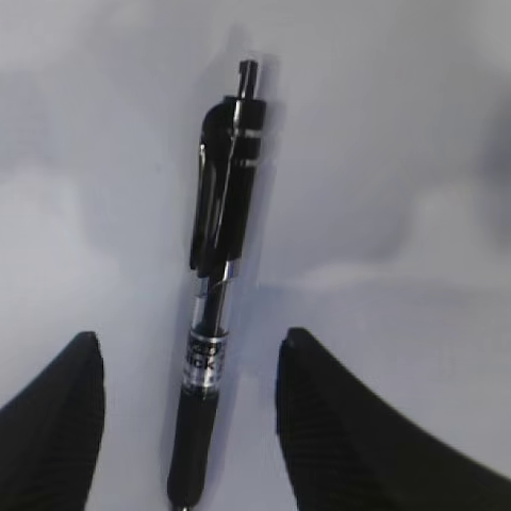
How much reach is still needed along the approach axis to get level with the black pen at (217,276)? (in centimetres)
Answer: Roughly 2.6cm ahead of the tips.
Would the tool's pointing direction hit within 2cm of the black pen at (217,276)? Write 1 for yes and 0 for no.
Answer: 1
